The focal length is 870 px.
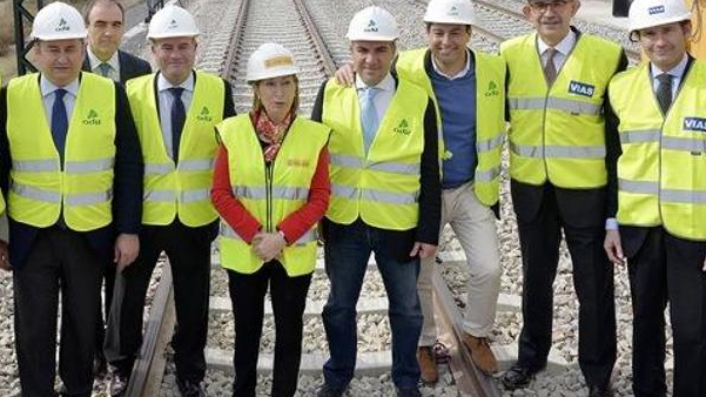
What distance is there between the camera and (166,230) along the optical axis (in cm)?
445

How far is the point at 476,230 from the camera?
4853 mm

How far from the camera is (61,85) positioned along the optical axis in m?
4.12

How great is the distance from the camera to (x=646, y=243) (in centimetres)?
442

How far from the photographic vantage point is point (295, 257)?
4240 mm

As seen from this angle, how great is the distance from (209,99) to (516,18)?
55.5 ft

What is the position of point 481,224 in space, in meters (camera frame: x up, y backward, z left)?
(-0.14, -4.84, -0.70)

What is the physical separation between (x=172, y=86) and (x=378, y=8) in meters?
1.12

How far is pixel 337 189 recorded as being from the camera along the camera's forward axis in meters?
4.47

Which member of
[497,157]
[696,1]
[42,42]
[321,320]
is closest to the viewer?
[42,42]

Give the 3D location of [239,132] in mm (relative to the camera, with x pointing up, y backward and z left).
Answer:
(318, -4154, 547)

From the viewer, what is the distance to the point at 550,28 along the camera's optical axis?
4.62 metres

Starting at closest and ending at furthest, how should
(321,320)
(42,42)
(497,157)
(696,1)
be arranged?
1. (42,42)
2. (497,157)
3. (321,320)
4. (696,1)

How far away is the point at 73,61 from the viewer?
13.5 feet

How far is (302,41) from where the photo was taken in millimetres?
17174

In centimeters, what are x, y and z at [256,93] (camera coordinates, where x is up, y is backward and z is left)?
(51, -416, 46)

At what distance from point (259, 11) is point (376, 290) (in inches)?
759

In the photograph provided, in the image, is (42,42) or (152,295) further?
(152,295)

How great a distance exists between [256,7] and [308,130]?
22135 millimetres

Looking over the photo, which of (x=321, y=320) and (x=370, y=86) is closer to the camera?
(x=370, y=86)

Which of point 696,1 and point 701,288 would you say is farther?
point 696,1

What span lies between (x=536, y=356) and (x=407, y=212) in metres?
1.25

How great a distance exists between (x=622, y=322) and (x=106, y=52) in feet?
11.8
